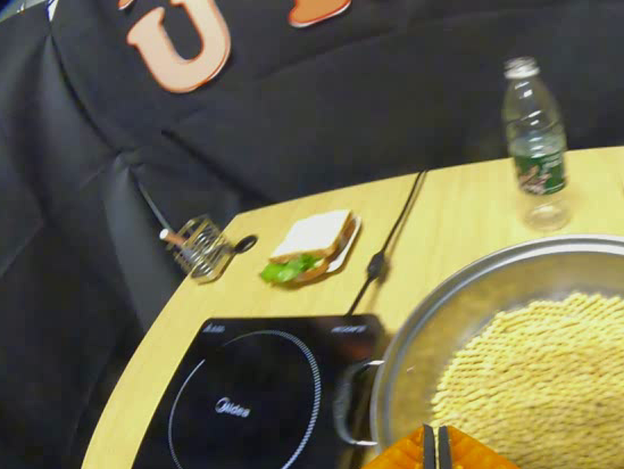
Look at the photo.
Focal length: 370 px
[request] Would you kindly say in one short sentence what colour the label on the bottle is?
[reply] The label on the bottle is mainly green.
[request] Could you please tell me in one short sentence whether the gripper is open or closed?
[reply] The gripper appears to be closed, with its orange fingers close together.
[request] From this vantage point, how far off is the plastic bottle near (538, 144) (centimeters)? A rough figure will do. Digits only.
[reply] 30
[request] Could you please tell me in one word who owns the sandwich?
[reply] Unknown
